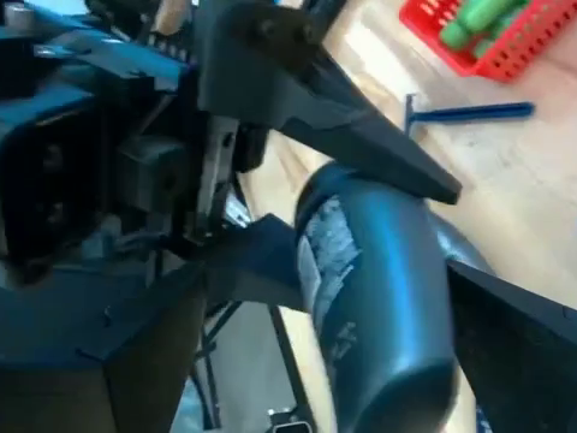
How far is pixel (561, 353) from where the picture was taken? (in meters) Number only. 0.063
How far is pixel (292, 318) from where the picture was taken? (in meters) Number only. 0.453
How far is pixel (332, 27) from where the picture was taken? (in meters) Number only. 0.514
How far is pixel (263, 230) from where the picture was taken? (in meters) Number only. 0.162
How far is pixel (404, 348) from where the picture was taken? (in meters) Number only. 0.077
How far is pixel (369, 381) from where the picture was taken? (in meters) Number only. 0.078
